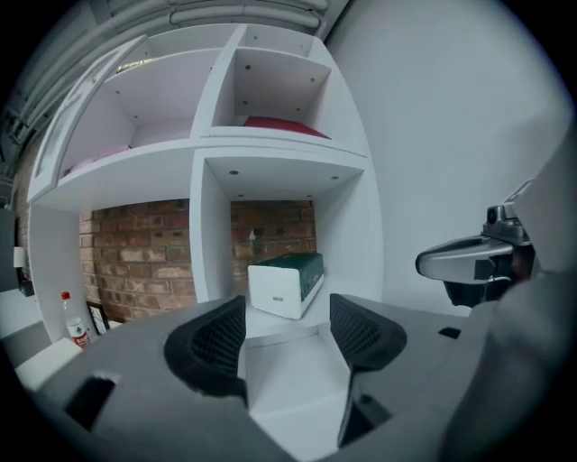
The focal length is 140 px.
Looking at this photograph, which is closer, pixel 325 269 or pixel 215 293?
pixel 215 293

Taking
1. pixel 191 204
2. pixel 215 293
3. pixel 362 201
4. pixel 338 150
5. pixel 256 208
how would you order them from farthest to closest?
pixel 256 208 → pixel 362 201 → pixel 338 150 → pixel 215 293 → pixel 191 204

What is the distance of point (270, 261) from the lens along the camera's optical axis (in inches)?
9.08

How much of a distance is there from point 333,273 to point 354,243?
0.372ft

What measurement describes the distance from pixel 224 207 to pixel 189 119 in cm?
41.0

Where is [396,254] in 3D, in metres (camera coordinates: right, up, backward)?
(0.182, -0.042, -0.194)

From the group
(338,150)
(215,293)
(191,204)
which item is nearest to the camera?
(191,204)

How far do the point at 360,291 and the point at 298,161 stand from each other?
0.255 m

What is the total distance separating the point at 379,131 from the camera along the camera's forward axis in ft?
0.640

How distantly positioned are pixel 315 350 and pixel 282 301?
28.7 cm

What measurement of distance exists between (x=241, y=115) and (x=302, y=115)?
222 mm

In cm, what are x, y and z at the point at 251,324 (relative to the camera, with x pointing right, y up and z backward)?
(-5.3, -13.5, -16.9)

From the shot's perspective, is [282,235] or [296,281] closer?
[296,281]

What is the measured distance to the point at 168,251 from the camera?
1.227ft

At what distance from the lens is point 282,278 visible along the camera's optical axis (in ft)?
0.576

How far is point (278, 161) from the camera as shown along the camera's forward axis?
182 mm

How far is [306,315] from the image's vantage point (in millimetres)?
186

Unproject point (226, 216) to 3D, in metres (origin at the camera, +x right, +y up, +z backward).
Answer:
(-0.146, 0.034, -0.303)

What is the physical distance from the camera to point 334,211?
0.319m

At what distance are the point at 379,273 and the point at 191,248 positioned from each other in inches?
11.39

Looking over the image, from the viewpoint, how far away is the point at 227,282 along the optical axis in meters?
0.259

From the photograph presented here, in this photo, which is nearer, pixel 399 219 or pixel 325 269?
pixel 399 219

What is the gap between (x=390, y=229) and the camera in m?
0.205
